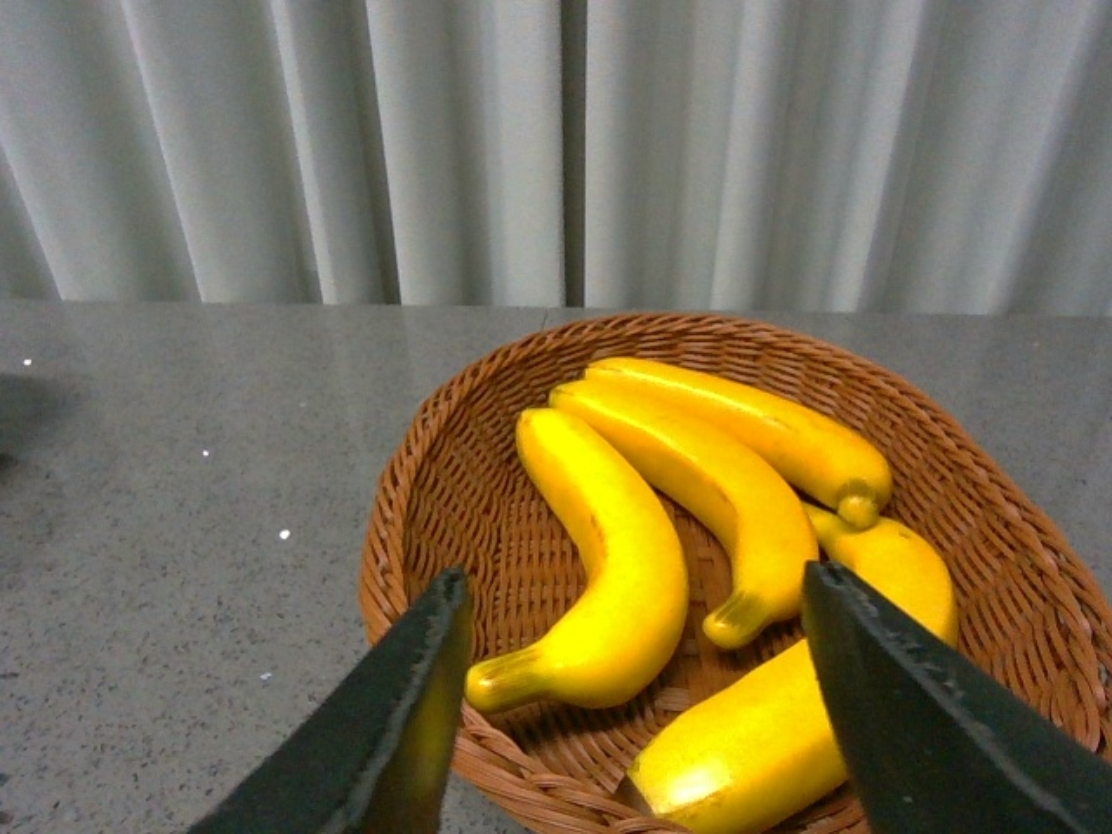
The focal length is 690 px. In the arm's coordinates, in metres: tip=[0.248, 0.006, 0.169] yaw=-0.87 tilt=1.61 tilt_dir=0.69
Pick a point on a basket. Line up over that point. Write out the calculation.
Basket: pixel (433, 504)
Going straight down, the gripper lands: below the image
Offset right in the image ≈ -0.065 m
Offset up in the image ≈ 0.177 m
Image right, in the arm's axes = (cos(yaw), sin(yaw)) = (cos(-0.87), sin(-0.87)) = (0.645, -0.764)
Image up, in the arm's axes = (-sin(yaw), cos(yaw)) = (0.764, 0.645)
Move = offset right * image right + offset up * image up = -0.065 * (0.645, -0.764) + 0.177 * (0.764, 0.645) = (0.093, 0.164) m
Target = tip + move = (0.248, 0.006) + (0.093, 0.164) = (0.341, 0.170) m
Length of the move = sqrt(0.093^2 + 0.164^2) = 0.189 m
Lined up to begin with (within 0.02 m)? 0.189 >= 0.02, so no
